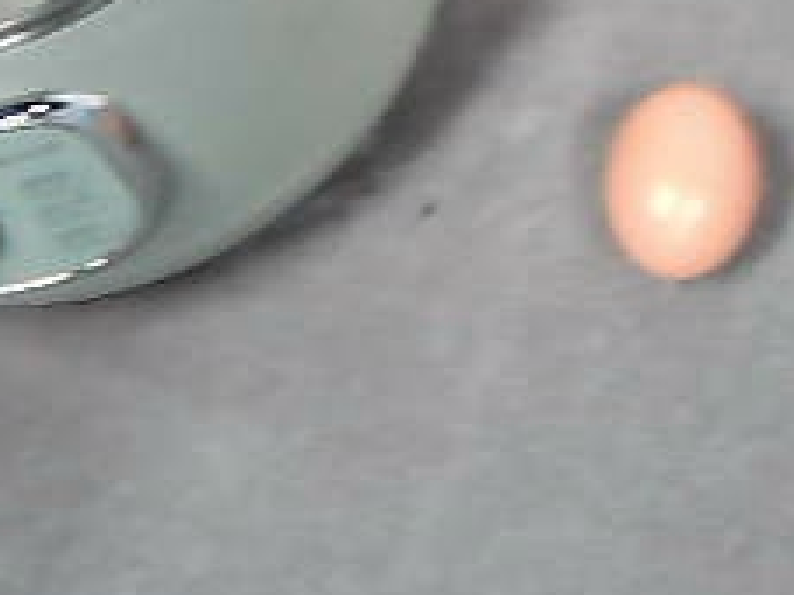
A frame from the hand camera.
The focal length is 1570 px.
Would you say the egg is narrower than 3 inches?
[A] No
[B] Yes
B

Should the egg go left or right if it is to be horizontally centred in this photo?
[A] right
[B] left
B

